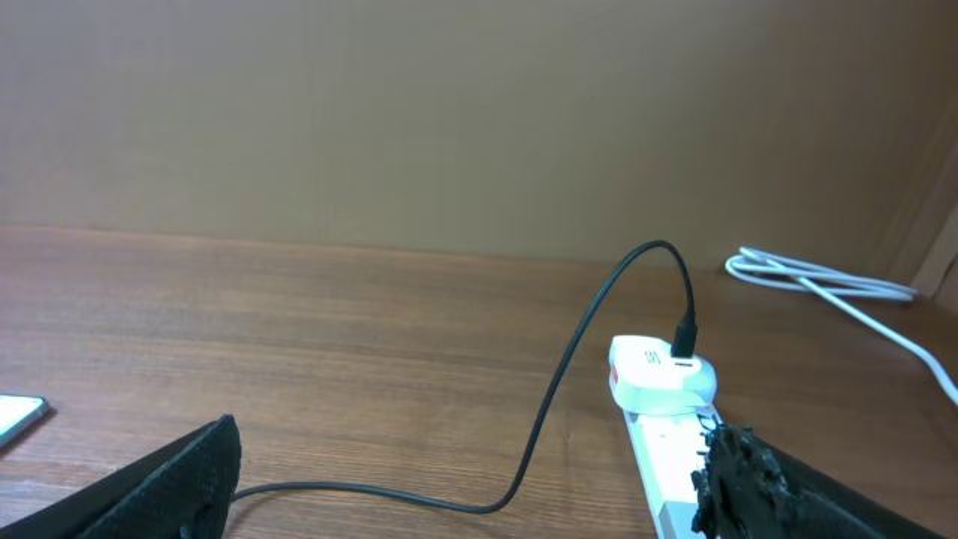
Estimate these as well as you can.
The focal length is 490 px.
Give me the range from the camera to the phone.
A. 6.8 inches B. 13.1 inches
B.
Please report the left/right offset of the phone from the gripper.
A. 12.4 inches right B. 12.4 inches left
B.
